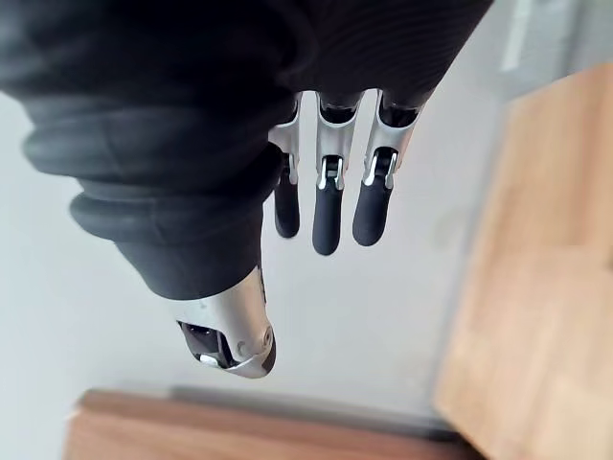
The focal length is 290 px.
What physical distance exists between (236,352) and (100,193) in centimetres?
5.5

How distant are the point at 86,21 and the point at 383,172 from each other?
4.55 inches

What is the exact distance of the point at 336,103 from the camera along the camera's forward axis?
0.358ft

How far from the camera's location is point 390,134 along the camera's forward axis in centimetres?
12.1

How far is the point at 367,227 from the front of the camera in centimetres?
14.7

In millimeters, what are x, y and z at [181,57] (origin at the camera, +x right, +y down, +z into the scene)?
(-17, -26, 41)

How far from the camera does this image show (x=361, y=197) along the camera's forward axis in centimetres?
14.3

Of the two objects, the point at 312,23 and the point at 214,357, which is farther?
the point at 214,357

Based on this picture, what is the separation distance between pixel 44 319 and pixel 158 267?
56.9cm

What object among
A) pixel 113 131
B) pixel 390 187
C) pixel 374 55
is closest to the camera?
pixel 113 131

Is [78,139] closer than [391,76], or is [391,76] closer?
[78,139]

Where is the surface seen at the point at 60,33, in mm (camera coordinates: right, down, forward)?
(-31, -27, 37)

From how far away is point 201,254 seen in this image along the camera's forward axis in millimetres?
62

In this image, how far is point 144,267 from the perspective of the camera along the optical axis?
2.53 inches

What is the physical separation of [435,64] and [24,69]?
86 millimetres

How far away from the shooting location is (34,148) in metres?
0.051

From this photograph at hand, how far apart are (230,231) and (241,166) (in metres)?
0.014

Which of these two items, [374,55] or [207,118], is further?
[374,55]

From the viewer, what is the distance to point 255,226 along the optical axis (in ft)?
0.222

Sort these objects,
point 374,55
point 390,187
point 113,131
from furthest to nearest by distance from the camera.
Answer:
point 390,187
point 374,55
point 113,131

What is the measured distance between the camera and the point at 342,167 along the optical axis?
0.148m

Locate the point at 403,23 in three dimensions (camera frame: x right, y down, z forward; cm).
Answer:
(2.2, -4.6, 6.0)
